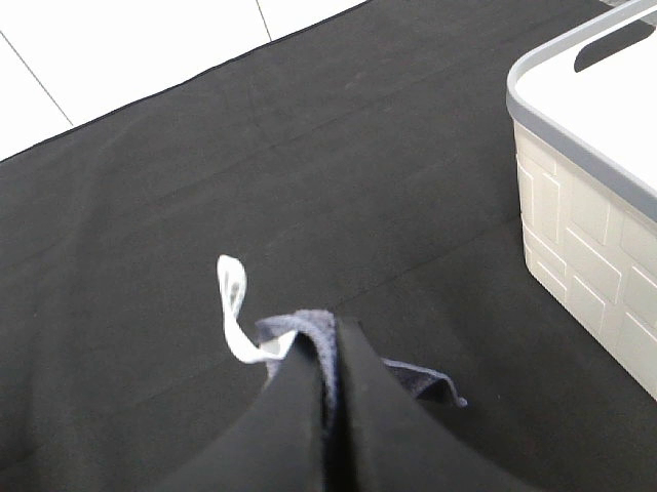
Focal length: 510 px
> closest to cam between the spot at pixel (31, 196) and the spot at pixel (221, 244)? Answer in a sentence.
Of the spot at pixel (31, 196) and the spot at pixel (221, 244), nearest the camera position is the spot at pixel (221, 244).
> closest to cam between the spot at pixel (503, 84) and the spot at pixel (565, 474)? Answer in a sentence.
Of the spot at pixel (503, 84) and the spot at pixel (565, 474), nearest the camera position is the spot at pixel (565, 474).
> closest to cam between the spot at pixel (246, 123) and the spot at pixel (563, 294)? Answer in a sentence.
Of the spot at pixel (246, 123) and the spot at pixel (563, 294), nearest the camera position is the spot at pixel (563, 294).
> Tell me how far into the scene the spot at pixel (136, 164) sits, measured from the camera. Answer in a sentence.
From where the picture was taken, the spot at pixel (136, 164) is about 79.9 cm away.
